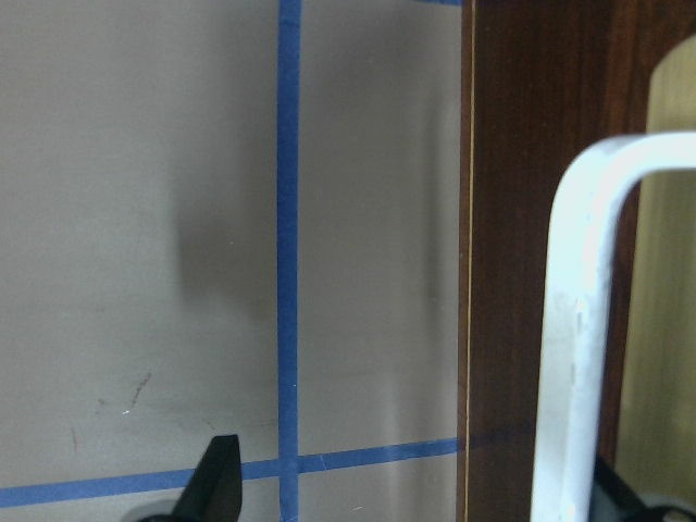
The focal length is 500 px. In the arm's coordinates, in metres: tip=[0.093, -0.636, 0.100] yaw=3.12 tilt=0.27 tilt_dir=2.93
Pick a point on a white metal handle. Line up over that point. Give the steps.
White metal handle: at (595, 185)
Going straight down, the gripper lands at: (323, 343)
Offset right in the picture ≈ 0.051 m
Offset up in the picture ≈ 0.080 m
Picture right, in the arm's axes = (cos(yaw), sin(yaw)) = (cos(3.12), sin(3.12)) = (-1.000, 0.022)
Picture up, in the arm's axes = (-sin(yaw), cos(yaw)) = (-0.022, -1.000)
Move = offset right × picture right + offset up × picture up = 0.051 × (-1.000, 0.022) + 0.080 × (-0.022, -1.000) = (-0.053, -0.079) m
Goal = tip + move = (0.093, -0.636) + (-0.053, -0.079) = (0.040, -0.715) m
Length of the move = √((-0.053)² + (-0.079)²) = 0.095 m
Lined up to begin with (within 0.02 m)? 0.095 ≥ 0.02, so no
